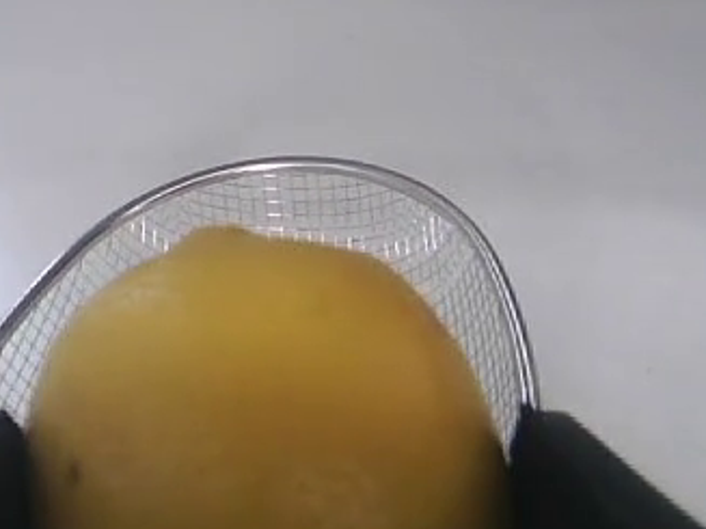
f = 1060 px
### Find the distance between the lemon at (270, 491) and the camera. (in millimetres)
100 mm

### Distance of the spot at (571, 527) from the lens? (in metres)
0.102 m

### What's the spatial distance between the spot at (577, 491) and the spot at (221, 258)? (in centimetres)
4.4 cm

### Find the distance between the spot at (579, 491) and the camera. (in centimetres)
10.0 cm

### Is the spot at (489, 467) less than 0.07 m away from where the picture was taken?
no

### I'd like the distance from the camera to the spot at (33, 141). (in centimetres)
61.0 cm

